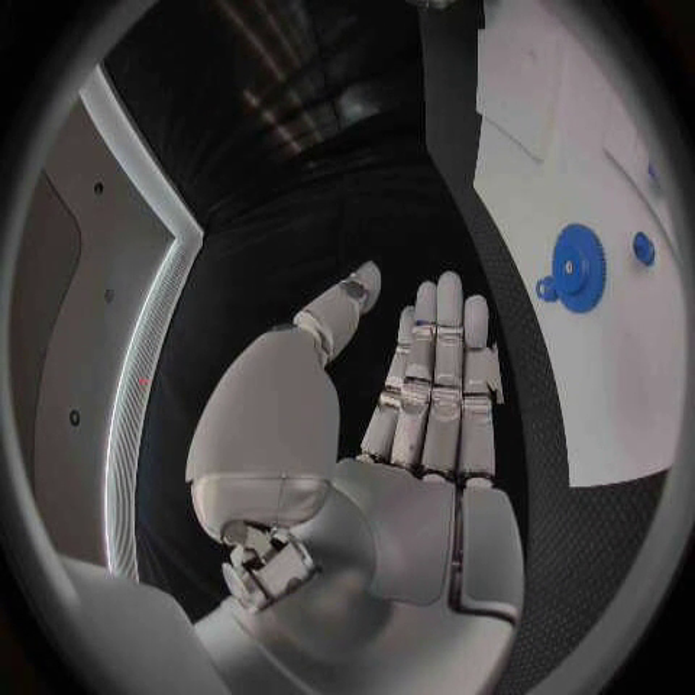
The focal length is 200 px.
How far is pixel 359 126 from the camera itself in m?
0.824

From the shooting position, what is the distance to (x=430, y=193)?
0.778 metres

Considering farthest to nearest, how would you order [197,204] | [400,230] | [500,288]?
[197,204]
[400,230]
[500,288]

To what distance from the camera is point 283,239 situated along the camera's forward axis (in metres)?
0.968

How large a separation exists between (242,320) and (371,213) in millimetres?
738

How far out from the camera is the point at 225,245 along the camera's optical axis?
1.171 metres

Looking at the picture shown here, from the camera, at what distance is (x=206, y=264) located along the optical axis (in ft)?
3.896

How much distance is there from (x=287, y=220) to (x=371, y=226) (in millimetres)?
520

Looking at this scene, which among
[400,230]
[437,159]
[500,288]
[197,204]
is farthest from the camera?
[197,204]

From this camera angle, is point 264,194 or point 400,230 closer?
point 400,230

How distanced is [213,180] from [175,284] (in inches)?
27.30

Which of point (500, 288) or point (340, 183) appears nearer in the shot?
point (500, 288)

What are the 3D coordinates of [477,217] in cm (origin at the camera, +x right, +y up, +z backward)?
(24.8, 20.4, -30.5)

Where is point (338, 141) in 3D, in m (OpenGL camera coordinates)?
(-0.069, 0.971, -0.910)

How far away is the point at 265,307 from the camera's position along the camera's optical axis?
84.4 cm

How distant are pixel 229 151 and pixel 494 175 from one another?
1.410 meters

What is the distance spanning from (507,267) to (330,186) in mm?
1080

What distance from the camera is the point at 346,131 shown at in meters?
0.852

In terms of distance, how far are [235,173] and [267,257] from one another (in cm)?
66.3

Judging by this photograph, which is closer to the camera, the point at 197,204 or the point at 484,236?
the point at 484,236

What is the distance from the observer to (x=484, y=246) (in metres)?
0.295

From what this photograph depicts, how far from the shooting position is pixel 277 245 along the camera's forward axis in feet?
3.167

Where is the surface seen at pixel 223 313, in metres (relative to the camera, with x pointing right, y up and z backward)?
(-0.684, 0.151, -0.932)
